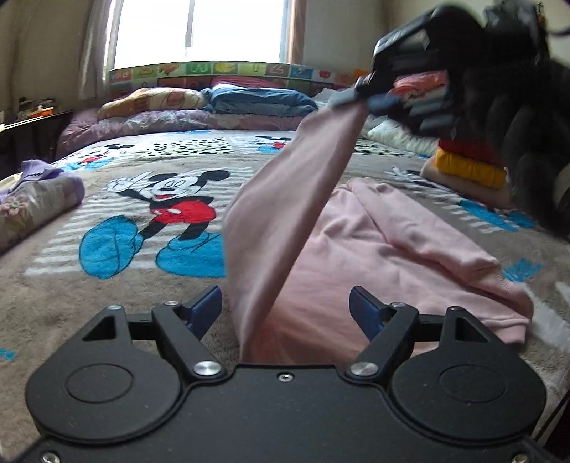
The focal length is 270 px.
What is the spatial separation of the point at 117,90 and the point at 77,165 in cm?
107.3

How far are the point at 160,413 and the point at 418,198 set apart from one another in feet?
1.62

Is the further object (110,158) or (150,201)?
(110,158)

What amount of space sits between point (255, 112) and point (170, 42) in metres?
0.93

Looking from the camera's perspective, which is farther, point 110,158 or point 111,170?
point 110,158

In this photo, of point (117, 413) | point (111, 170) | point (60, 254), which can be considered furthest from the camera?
point (111, 170)

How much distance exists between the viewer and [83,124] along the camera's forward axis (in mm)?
1054

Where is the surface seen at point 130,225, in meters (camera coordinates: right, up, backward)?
(-0.186, 0.004, -0.279)

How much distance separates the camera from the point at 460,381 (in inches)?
1.85

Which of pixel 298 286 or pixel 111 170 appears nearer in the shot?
pixel 298 286

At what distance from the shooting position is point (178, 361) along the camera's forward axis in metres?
0.07

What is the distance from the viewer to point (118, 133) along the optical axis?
1.02 m

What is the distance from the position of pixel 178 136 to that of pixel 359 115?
95.0 cm

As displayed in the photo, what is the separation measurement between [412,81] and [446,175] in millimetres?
573

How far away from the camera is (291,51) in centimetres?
155.5

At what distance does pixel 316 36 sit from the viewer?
152.4 centimetres

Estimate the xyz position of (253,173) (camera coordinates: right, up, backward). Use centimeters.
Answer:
(-6.3, 10.6, -49.1)

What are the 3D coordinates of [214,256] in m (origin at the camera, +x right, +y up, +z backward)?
(-0.066, -0.025, -0.239)

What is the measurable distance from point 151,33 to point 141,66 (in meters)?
0.29

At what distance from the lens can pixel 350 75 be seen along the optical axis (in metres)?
1.70

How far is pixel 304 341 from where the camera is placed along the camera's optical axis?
0.526ft

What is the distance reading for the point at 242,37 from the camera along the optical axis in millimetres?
1485

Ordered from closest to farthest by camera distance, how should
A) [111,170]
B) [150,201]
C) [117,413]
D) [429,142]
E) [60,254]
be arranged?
[117,413], [60,254], [150,201], [111,170], [429,142]
